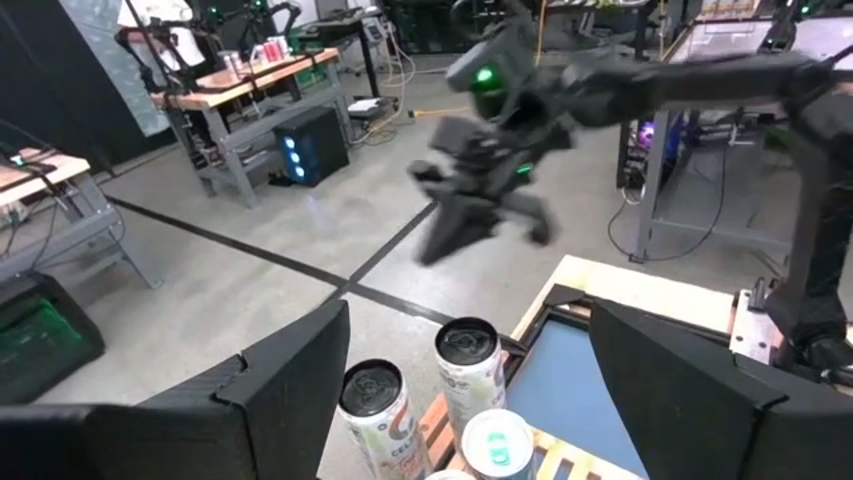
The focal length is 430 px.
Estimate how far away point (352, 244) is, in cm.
260.0
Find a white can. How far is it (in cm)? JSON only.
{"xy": [375, 408], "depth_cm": 33.9}
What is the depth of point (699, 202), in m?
1.971
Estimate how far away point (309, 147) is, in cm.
313.5
